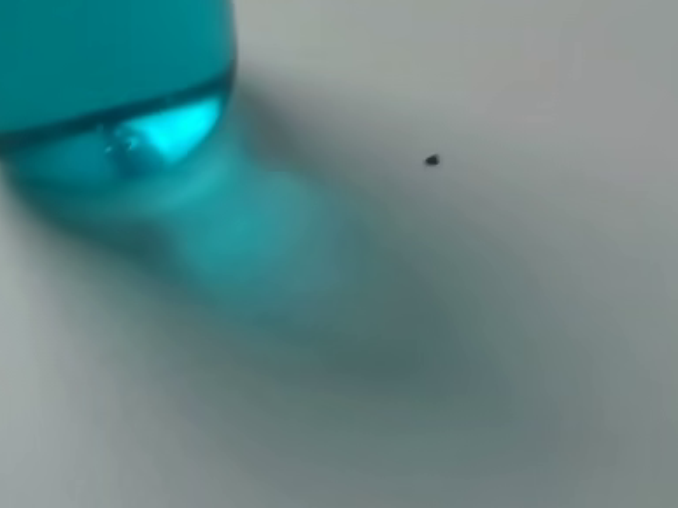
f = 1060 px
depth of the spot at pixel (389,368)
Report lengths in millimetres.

Its depth is about 210 mm.

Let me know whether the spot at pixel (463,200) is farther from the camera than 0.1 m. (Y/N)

Y

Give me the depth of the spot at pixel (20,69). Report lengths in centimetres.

I'd say 20.2 cm.

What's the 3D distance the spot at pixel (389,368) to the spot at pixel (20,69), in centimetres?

The distance is about 9.1 cm.

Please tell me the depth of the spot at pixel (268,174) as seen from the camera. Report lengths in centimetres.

23.6 cm or so.

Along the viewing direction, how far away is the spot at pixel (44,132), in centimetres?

The depth is 21.6 cm.

